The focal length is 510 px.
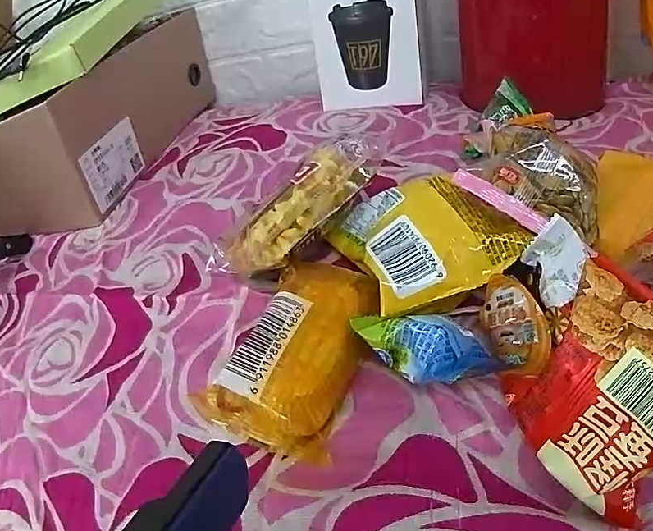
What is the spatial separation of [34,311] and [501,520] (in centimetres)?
35.1

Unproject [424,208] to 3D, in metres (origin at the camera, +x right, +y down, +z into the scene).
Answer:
(0.049, -0.029, 0.253)

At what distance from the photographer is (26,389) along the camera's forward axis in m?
0.290

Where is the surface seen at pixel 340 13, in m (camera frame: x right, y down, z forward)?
(0.002, -0.219, 0.405)

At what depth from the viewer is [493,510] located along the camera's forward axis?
0.554ft

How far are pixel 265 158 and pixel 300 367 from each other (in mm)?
241

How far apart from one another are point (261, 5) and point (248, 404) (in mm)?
458

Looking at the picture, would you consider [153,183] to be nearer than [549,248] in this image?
No

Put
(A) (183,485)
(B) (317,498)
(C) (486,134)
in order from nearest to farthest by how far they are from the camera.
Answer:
(A) (183,485)
(B) (317,498)
(C) (486,134)

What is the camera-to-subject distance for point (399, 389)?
226 millimetres

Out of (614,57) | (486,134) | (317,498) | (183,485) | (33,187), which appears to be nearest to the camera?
(183,485)

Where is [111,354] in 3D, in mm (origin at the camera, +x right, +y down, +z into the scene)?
(-137, 51, 293)

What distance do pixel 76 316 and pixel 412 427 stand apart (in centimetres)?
24.8

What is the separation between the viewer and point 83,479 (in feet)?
0.761

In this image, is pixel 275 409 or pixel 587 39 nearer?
pixel 275 409

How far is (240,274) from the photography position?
0.941ft

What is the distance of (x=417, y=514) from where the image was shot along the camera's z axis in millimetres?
177

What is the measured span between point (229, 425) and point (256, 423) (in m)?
0.035

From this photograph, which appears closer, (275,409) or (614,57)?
(275,409)

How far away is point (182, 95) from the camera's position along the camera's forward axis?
521mm

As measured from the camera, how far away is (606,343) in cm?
14.3

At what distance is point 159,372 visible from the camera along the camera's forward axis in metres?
0.273

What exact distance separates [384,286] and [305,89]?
40.0 centimetres
